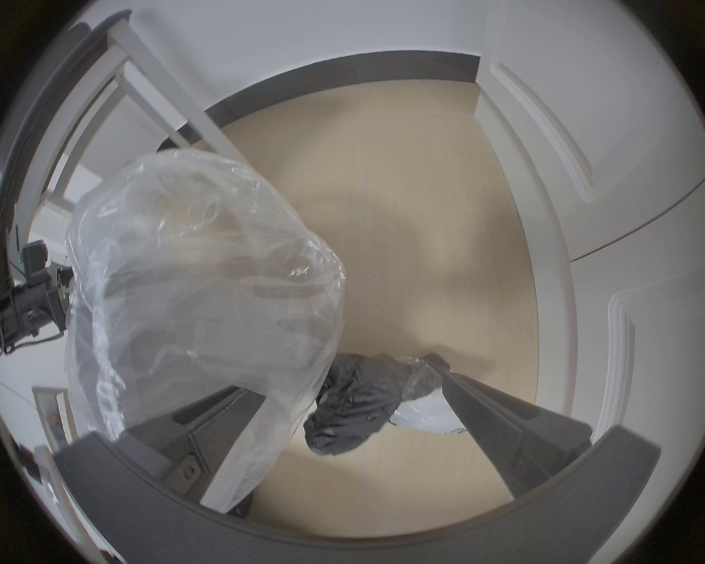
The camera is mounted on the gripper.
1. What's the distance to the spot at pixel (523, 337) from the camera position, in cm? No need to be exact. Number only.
21
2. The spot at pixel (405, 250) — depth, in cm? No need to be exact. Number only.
27
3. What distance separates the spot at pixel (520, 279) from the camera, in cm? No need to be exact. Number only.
23
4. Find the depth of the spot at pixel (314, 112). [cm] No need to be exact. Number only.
39
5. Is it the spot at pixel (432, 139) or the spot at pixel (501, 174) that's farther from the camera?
spot at pixel (432, 139)
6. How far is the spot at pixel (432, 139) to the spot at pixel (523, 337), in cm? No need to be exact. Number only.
38
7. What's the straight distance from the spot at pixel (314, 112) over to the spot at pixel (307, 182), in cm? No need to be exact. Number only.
26
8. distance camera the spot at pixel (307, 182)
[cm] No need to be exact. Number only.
33
